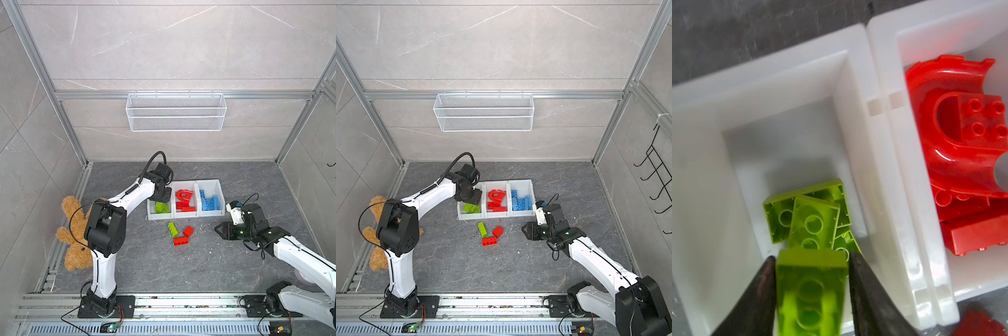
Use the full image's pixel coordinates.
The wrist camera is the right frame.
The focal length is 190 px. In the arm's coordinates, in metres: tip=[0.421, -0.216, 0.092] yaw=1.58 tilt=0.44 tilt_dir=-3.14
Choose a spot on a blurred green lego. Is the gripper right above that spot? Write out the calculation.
Blurred green lego: pixel (811, 291)
Spot straight below the gripper: (813, 267)
Offset right in the image ≈ -0.001 m
Offset up in the image ≈ -0.002 m
Image right, in the arm's axes = (cos(yaw), sin(yaw)) = (cos(1.58), sin(1.58)) = (-0.009, 1.000)
Image up, in the arm's axes = (-sin(yaw), cos(yaw)) = (-1.000, -0.009)
Move = offset right × image right + offset up × image up = -0.001 × (-0.009, 1.000) + (-0.002) × (-1.000, -0.009) = (0.002, -0.001) m
Goal = tip + move = (0.421, -0.216) + (0.002, -0.001) = (0.423, -0.217) m
Length of the move = √(0.002² + (-0.001)²) = 0.002 m
Lined up (within 0.02 m)? 0.002 < 0.02, so yes
